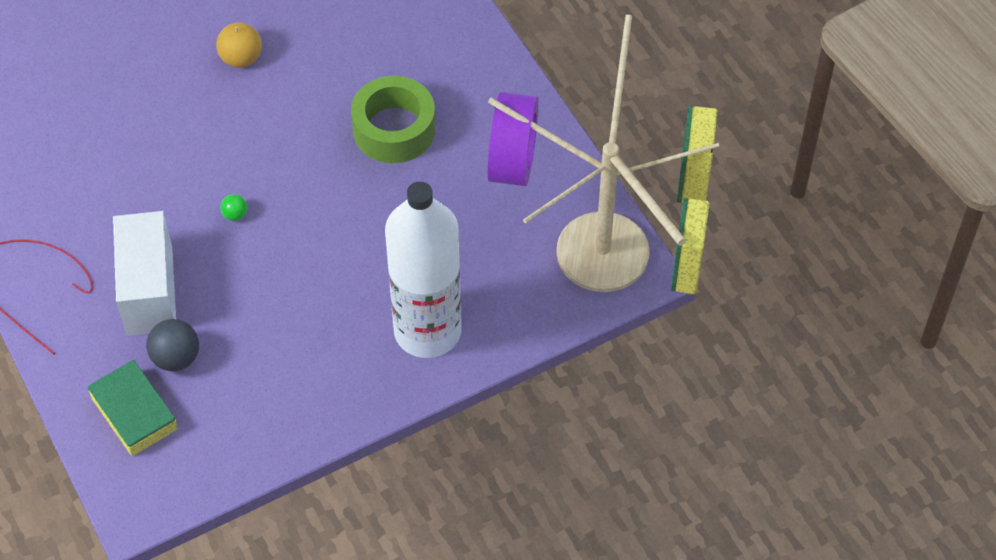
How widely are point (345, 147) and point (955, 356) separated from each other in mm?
1304

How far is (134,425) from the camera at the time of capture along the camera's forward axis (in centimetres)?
250.9

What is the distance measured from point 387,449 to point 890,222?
1.020m

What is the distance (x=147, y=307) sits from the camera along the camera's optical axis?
2561mm

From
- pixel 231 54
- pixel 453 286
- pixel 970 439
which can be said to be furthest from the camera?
pixel 970 439

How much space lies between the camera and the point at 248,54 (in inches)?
110.68

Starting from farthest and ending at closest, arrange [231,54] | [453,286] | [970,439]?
[970,439], [231,54], [453,286]

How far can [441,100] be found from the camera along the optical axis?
2817 mm

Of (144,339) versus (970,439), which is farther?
(970,439)

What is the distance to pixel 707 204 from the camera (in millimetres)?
2423

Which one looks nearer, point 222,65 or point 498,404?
point 222,65

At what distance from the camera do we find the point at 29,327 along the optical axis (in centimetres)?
262.0

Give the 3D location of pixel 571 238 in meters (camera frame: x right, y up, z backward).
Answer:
(0.098, 0.055, -2.677)

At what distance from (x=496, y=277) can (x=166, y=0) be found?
67.3 cm

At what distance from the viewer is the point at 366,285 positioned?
8.707 feet

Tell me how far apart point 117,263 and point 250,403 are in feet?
0.812

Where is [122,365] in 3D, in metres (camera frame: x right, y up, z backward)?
(-0.476, -0.109, -2.554)

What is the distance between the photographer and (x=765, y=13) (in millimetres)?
3949

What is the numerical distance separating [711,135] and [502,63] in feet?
1.412

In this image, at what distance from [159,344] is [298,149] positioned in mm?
382

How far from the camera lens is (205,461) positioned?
8.254 feet

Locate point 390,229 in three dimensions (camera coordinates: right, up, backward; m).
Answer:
(-0.129, 0.061, -2.409)
